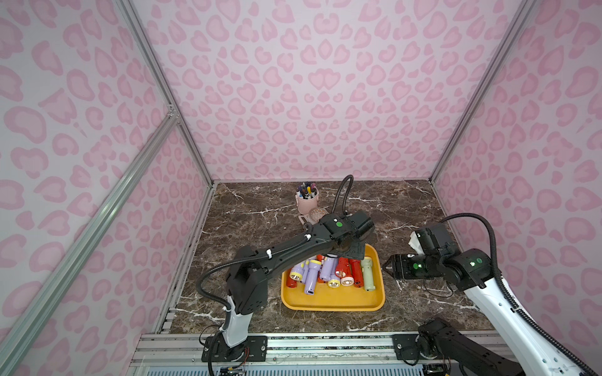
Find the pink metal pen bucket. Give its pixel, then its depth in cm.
(306, 207), 103.7 cm
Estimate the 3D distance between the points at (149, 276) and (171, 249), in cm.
15.4
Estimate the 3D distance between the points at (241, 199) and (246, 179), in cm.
15.4
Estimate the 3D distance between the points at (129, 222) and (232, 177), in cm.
57.8
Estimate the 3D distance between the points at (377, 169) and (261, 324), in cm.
88.8
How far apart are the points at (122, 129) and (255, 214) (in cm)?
57.5
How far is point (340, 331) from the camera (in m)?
0.78
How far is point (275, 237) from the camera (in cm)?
102.2
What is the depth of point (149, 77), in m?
0.82
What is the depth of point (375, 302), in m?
0.84
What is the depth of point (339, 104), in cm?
96.2
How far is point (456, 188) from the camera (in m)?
1.10
